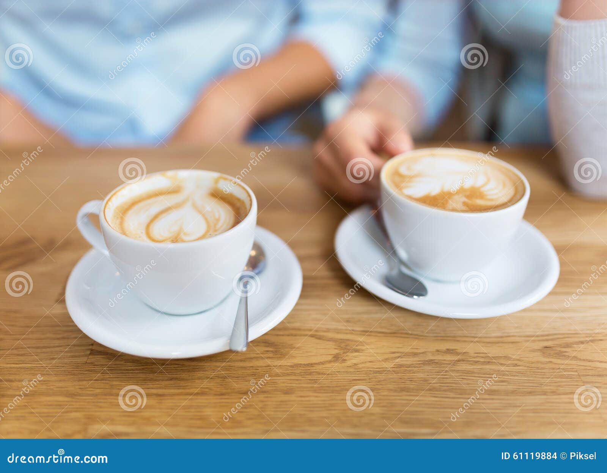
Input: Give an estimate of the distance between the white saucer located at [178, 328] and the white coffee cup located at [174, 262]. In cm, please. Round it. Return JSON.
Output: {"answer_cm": 5}
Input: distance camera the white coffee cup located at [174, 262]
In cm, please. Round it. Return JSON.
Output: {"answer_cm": 45}
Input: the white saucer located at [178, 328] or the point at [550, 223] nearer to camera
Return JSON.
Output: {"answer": "white saucer located at [178, 328]"}
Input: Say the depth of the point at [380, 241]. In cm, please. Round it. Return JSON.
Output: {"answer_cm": 57}
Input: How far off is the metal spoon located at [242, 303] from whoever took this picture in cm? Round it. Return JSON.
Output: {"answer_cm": 46}
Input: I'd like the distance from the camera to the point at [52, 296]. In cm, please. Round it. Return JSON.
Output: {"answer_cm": 52}
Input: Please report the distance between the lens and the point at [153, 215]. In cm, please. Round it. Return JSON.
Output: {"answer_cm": 49}
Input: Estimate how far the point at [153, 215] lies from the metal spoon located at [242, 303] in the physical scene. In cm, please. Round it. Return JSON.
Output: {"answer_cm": 9}
